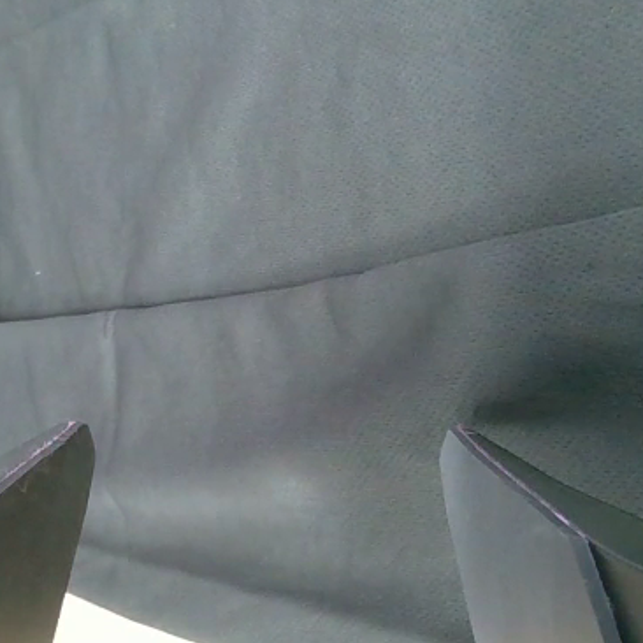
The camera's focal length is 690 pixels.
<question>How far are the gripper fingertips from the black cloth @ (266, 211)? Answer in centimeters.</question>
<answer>8.2</answer>
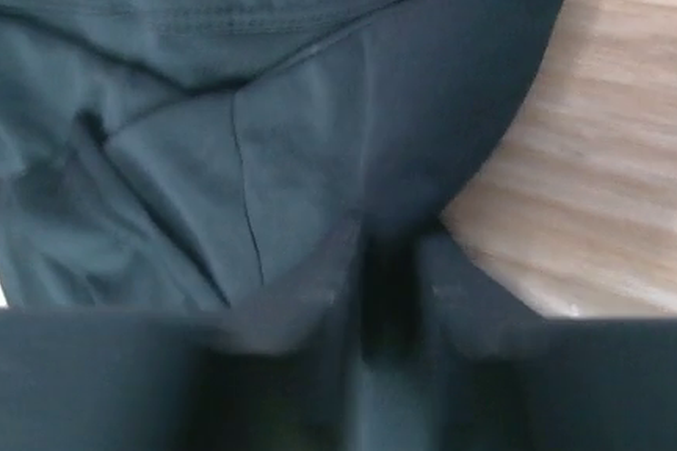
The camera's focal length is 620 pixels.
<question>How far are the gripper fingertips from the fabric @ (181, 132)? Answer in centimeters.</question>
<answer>6.6</answer>
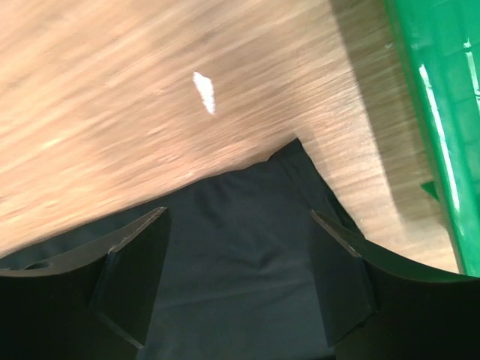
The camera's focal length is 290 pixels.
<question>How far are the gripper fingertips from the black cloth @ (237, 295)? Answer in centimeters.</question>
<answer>13.0</answer>
